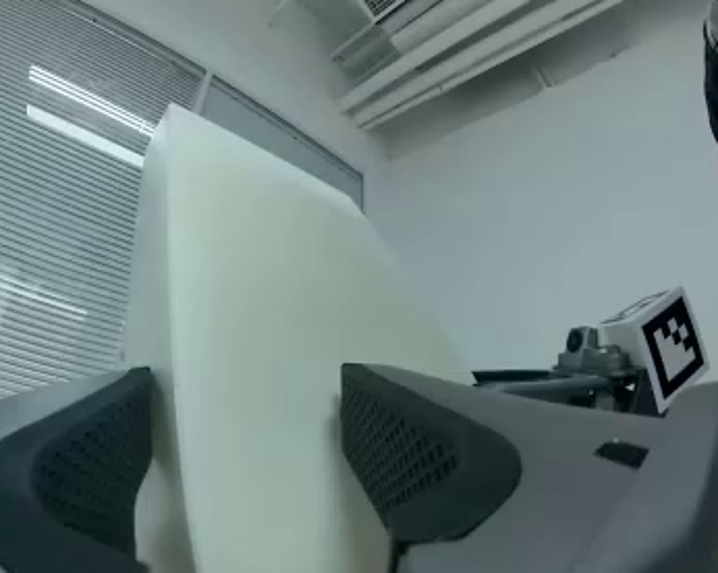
[INFO] depth order the point at [455, 9] vs the board at pixel [258, 322] - farther: The point at [455, 9].
[INFO] closest to lens, the point at [430, 250] or the point at [115, 297]: The point at [115, 297].
[INFO] camera depth of the point at [501, 331]: 1.42 meters.
[INFO] the point at [339, 165] distance to camera: 1.82 meters.
[INFO] deeper object, the point at [65, 36] vs the point at [407, 65]: The point at [407, 65].
[INFO] direct distance the point at [455, 9]–the board at pixel [258, 322]: 1.94 meters.
